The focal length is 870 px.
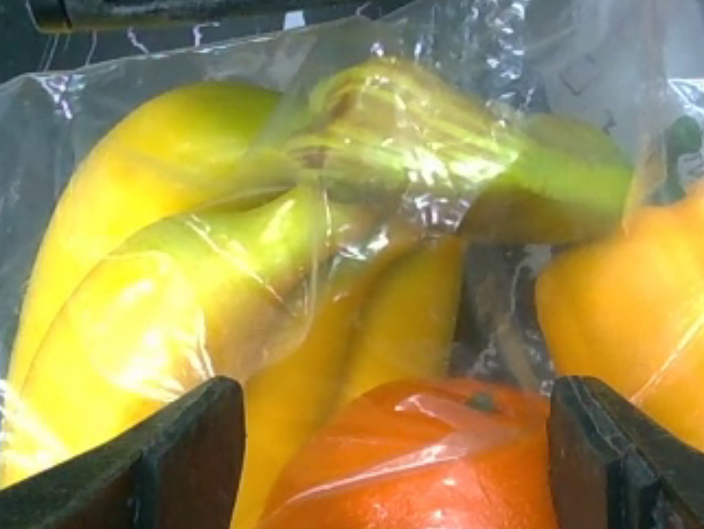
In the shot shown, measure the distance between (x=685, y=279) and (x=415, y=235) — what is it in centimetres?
5.0

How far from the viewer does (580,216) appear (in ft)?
0.512

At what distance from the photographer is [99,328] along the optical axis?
0.509 feet

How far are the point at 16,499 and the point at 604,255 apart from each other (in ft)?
0.359

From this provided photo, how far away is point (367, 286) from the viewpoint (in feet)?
0.546

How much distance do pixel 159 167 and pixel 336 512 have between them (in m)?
0.076

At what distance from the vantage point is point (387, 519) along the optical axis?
0.137 metres

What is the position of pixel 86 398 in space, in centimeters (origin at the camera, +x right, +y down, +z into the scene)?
(-4.6, 2.3, 15.5)

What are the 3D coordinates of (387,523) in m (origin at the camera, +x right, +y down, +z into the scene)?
(0.006, 0.041, 0.137)

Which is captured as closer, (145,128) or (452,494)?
(452,494)

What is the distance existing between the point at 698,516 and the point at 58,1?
10.7 cm

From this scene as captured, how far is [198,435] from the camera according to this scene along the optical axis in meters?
0.118

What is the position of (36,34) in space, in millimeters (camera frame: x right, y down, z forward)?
(-110, -80, 317)

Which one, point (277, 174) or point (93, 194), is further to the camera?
point (93, 194)

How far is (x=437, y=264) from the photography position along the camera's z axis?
17.1 cm

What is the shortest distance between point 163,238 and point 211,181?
1.8cm

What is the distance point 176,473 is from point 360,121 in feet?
0.230

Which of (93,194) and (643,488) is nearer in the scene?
(643,488)

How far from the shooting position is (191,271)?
0.497ft

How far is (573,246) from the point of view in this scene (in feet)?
0.530

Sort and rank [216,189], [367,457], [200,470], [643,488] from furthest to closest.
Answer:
[216,189]
[367,457]
[200,470]
[643,488]

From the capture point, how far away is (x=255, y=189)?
0.161 m

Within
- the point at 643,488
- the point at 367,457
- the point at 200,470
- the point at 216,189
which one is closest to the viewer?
the point at 643,488
